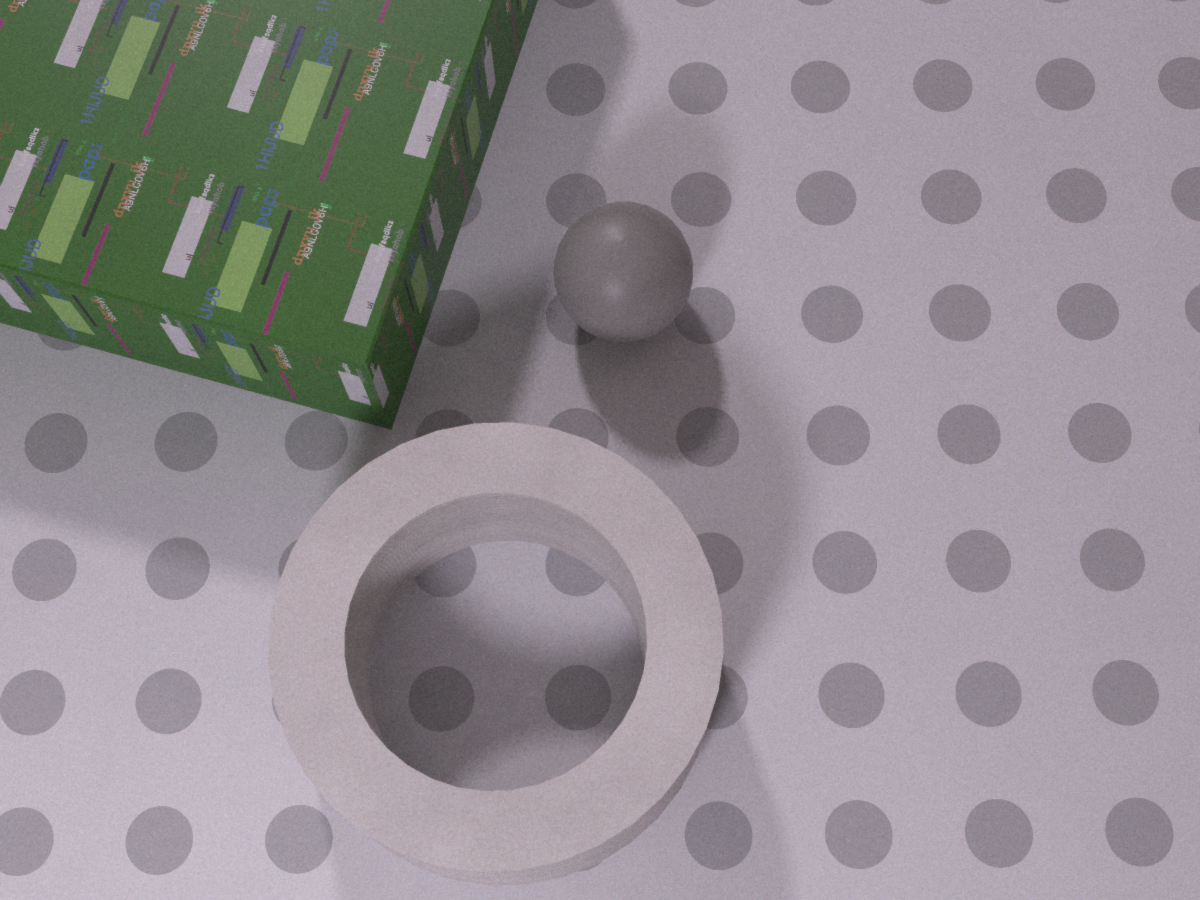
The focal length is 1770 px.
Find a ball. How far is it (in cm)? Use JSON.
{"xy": [623, 271], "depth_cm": 48.5}
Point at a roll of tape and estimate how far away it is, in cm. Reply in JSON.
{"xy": [438, 520], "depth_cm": 46.8}
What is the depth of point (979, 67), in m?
0.547
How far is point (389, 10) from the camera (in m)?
0.493
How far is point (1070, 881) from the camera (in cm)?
47.2
